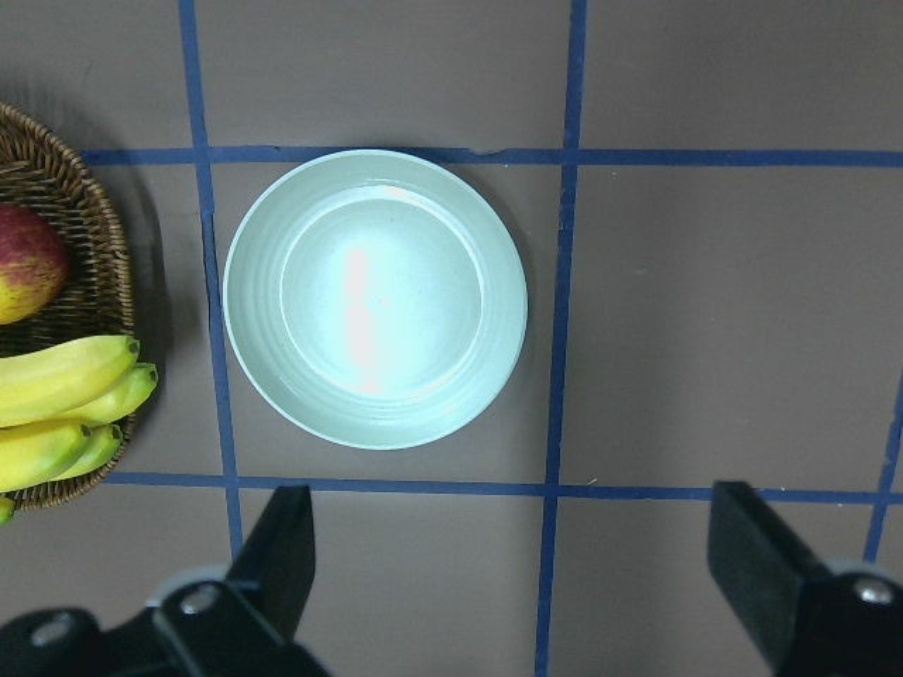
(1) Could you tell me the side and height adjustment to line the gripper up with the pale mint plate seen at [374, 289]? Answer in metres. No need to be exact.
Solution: Slide 0.08 m to the left and 0.01 m up.
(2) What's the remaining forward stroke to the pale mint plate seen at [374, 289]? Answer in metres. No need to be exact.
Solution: Looks like 0.29 m.
